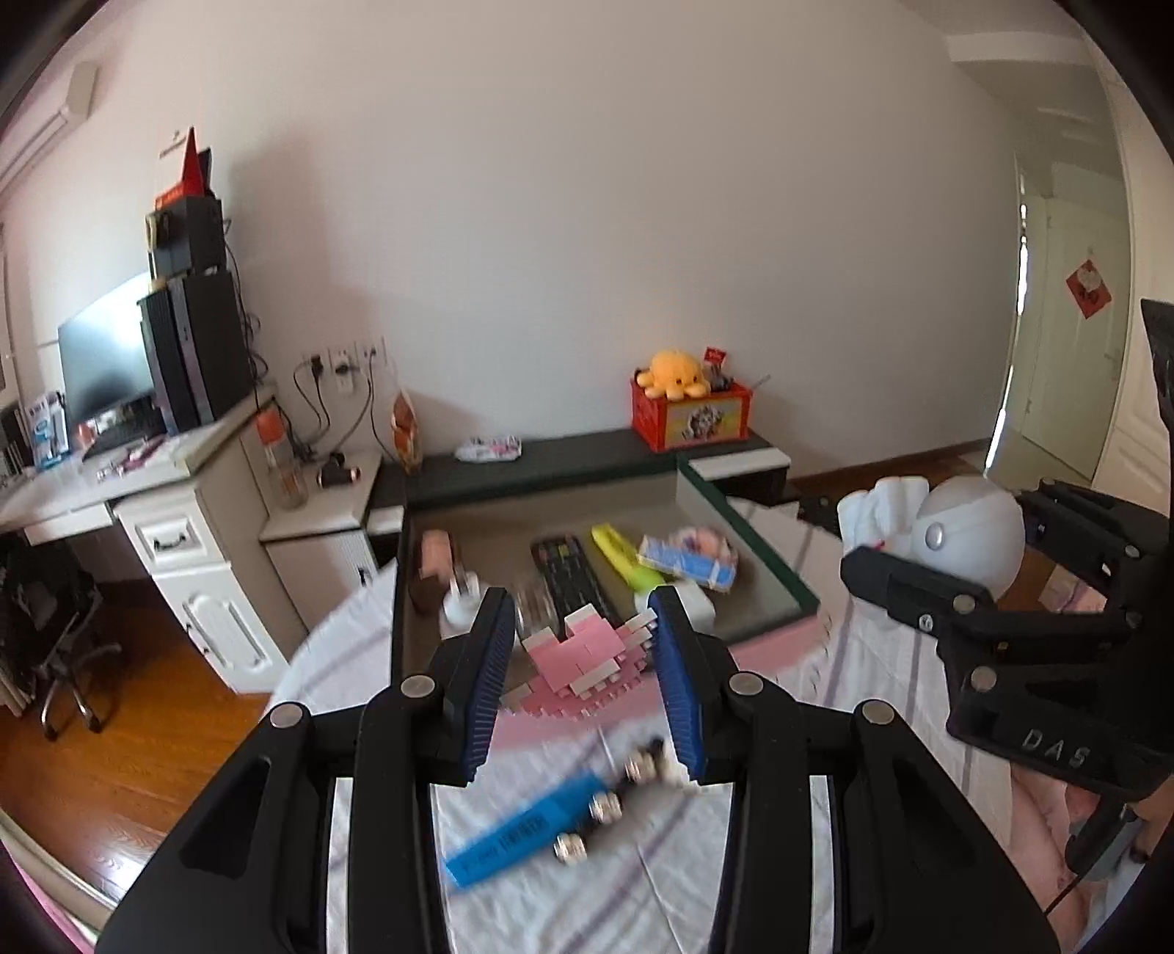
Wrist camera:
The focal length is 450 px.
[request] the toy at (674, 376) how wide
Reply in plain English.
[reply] Looks like 193 millimeters.
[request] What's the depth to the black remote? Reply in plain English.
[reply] 385 millimeters or so.
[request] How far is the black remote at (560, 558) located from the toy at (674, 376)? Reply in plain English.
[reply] My estimate is 948 millimeters.
